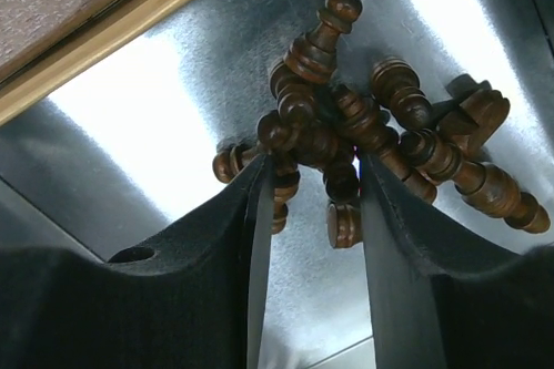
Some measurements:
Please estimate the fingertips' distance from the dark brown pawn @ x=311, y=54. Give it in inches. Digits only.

1.3

